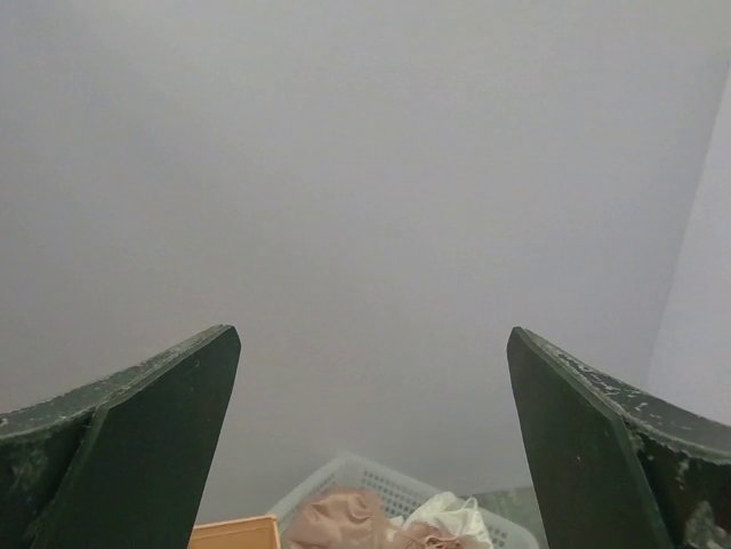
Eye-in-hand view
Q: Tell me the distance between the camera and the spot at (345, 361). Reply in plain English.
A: Along the camera's viewing axis, the spot at (345, 361) is 79.9 cm out.
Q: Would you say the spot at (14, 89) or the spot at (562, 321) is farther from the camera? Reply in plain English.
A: In terms of distance to the camera, between the spot at (14, 89) and the spot at (562, 321) the larger belongs to the spot at (562, 321).
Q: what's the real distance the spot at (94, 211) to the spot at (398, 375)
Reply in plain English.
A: The distance separating the spot at (94, 211) and the spot at (398, 375) is roughly 50.9 cm.
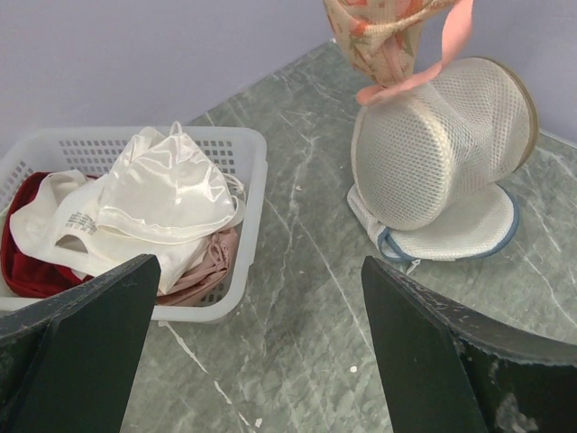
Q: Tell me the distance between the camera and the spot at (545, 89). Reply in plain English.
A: Along the camera's viewing axis, the spot at (545, 89) is 63.1 cm out.
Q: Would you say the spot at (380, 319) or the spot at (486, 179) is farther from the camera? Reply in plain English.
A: In terms of distance to the camera, between the spot at (380, 319) and the spot at (486, 179) the larger belongs to the spot at (486, 179).
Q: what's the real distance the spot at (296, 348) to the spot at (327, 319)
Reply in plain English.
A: The distance separating the spot at (296, 348) and the spot at (327, 319) is roughly 5.0 cm.
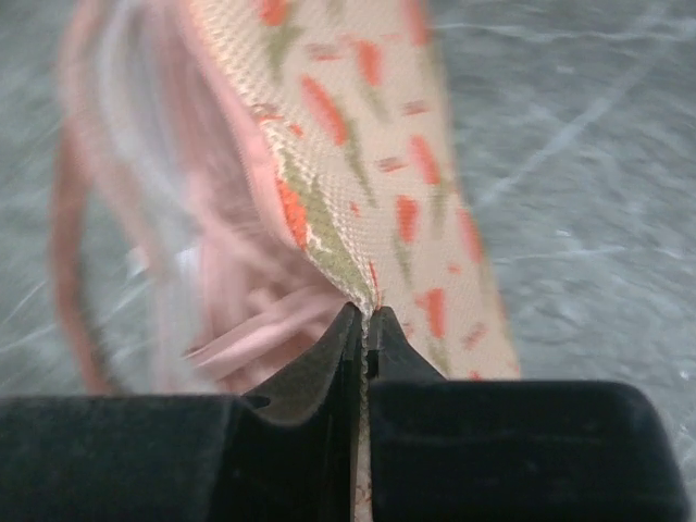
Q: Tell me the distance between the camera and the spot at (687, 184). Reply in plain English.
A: Along the camera's viewing axis, the spot at (687, 184) is 30.9 cm out.
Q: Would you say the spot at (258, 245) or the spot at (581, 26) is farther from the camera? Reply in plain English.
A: In terms of distance to the camera, between the spot at (258, 245) and the spot at (581, 26) the larger belongs to the spot at (581, 26).
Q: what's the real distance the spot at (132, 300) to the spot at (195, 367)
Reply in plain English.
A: The distance separating the spot at (132, 300) and the spot at (195, 367) is roughly 5.0 cm.
